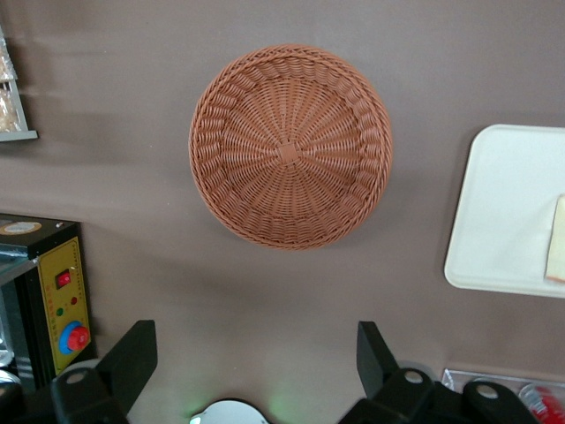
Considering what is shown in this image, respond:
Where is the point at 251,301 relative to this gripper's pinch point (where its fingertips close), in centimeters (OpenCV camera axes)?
(-5.1, 10.5, 47.2)

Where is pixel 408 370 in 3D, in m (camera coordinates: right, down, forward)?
(0.039, 0.048, 0.107)

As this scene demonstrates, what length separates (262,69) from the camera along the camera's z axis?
0.477 meters

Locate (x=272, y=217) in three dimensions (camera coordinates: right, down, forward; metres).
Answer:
(-0.021, 0.002, 0.565)

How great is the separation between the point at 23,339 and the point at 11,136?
32.1cm

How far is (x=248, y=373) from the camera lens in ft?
2.255

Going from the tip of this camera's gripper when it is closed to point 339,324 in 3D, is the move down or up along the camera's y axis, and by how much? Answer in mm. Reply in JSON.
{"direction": "down", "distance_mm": 147}

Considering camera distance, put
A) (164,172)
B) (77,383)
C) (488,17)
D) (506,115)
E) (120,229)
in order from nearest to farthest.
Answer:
(77,383) < (488,17) < (506,115) < (164,172) < (120,229)

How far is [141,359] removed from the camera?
0.438ft

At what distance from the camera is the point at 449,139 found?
51.0 centimetres

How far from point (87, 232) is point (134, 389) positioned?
1.914 feet

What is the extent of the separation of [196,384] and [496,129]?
721mm

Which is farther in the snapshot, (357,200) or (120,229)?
(120,229)

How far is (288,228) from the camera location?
0.555 metres

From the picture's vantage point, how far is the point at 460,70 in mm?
480

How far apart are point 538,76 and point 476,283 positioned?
1.062ft

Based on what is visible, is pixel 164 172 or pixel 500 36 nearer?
pixel 500 36

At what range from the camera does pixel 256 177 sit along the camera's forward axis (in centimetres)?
54.9

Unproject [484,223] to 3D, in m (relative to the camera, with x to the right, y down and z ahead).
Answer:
(0.318, 0.012, 0.544)

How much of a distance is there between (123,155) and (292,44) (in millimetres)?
332

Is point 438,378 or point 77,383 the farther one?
point 438,378

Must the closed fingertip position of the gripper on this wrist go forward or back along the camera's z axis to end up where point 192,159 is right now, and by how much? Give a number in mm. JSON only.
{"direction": "forward", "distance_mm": 346}

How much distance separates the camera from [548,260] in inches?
21.57

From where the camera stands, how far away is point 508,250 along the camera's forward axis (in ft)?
1.814

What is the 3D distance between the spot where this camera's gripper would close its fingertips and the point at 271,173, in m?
0.399

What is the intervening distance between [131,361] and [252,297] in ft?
1.692

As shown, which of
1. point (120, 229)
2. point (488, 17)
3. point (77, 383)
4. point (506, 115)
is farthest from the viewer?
point (120, 229)
